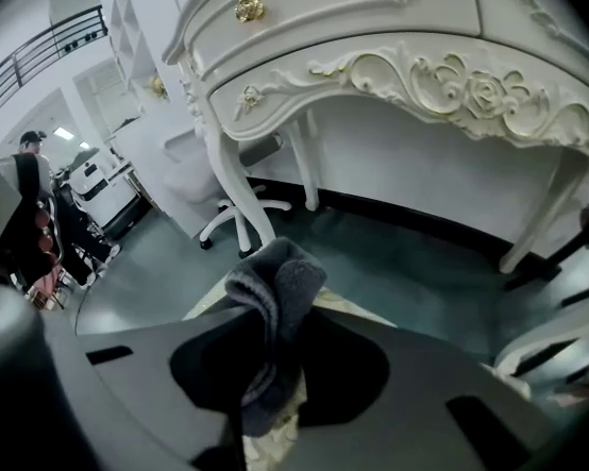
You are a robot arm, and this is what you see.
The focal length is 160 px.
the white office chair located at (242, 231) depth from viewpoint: 73cm
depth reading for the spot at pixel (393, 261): 58cm
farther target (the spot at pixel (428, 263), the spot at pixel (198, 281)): The spot at pixel (198, 281)
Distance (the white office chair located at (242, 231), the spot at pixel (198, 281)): 37cm
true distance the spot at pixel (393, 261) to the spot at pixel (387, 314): 21cm
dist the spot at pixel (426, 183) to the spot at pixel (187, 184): 82cm
